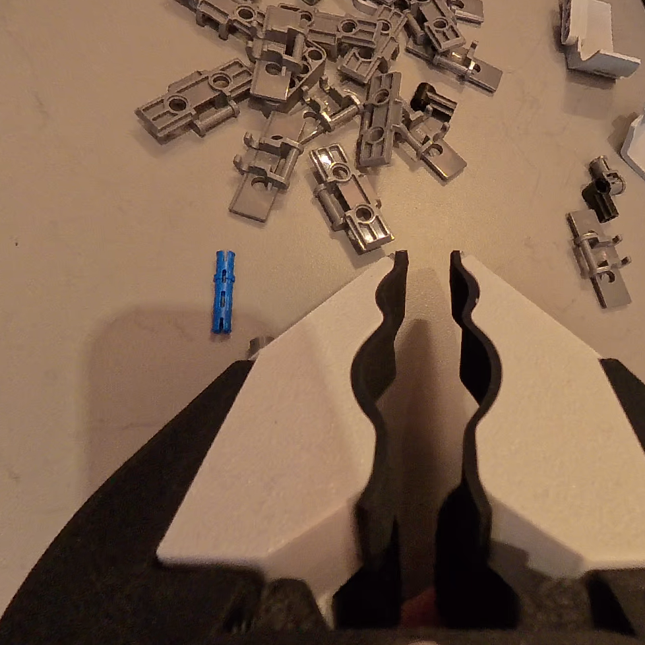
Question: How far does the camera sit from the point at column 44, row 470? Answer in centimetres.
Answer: 14.5 cm

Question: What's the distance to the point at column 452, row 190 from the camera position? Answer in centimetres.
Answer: 18.1 cm

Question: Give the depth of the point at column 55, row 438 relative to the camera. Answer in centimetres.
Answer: 14.7 cm

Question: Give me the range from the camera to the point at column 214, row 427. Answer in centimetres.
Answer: 8.6 cm

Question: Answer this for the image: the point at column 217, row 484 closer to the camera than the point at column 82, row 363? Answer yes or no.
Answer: Yes

